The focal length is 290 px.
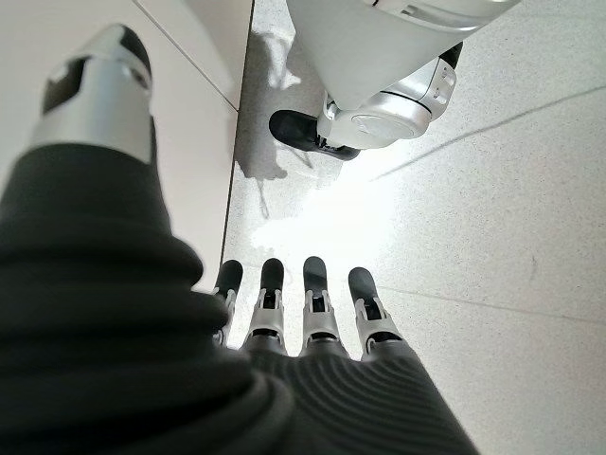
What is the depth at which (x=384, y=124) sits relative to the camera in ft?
1.075

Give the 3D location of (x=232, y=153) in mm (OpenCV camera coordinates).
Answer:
(-93, -106, 551)

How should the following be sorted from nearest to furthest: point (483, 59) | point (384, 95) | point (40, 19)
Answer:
point (40, 19)
point (384, 95)
point (483, 59)

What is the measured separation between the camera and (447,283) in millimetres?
642

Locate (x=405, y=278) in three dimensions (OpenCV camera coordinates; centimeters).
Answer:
(26.3, 14.6, 64.1)

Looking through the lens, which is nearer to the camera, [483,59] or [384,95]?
[384,95]

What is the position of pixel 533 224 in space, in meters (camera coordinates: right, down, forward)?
(0.517, 0.029, 0.628)

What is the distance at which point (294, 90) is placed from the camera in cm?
60.2

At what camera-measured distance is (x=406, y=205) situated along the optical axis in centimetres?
62.8

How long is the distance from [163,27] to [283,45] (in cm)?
38.1

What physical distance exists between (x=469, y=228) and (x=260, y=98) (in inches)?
20.03

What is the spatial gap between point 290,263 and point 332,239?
0.345ft

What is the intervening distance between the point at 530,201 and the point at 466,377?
0.398 m

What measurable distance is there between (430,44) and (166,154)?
9.78 inches

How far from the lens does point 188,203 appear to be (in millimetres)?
388

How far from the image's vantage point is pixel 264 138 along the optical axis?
0.610m

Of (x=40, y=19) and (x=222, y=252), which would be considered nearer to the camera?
(x=40, y=19)

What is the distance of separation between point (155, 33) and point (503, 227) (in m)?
0.702

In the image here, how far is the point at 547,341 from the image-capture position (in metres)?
0.650

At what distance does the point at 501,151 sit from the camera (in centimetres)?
61.9

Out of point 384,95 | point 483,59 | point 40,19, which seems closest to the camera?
point 40,19

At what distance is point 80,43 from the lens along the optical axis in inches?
7.21
